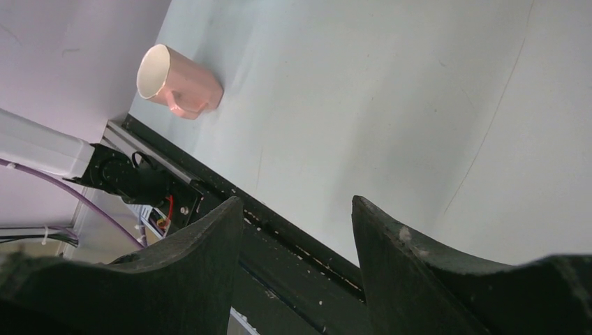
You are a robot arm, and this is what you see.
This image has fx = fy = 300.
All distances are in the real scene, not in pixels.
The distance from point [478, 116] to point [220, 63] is 0.417 m.
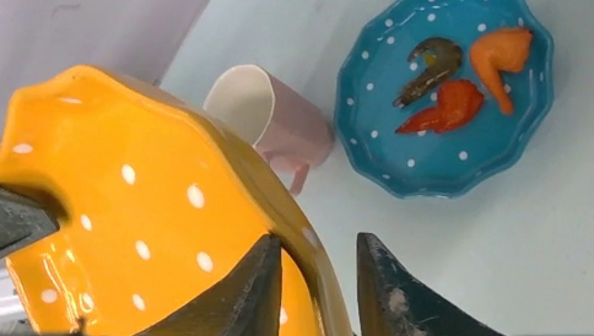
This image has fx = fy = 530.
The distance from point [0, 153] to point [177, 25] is 0.526 m.
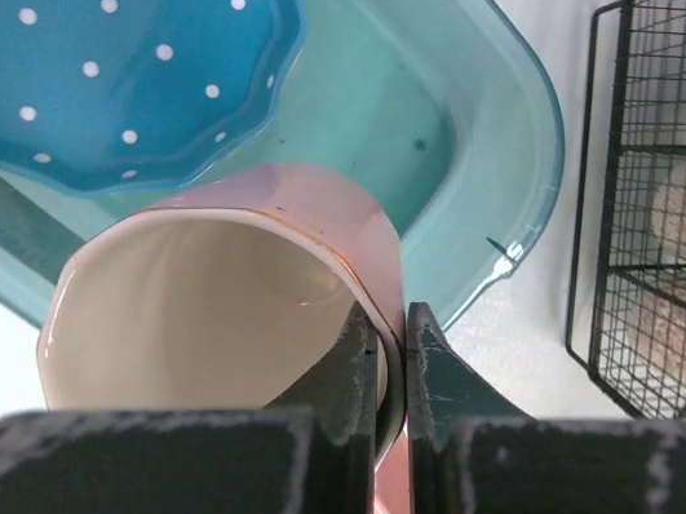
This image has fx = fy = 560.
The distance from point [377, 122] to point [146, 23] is 0.134 m.
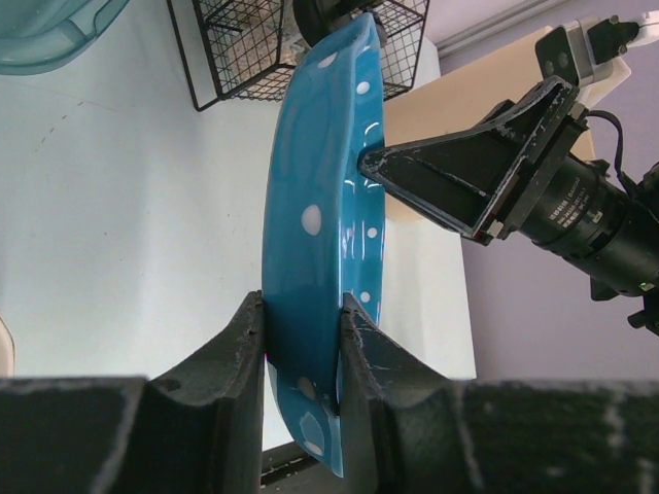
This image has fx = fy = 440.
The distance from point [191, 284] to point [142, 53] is 0.216 m.
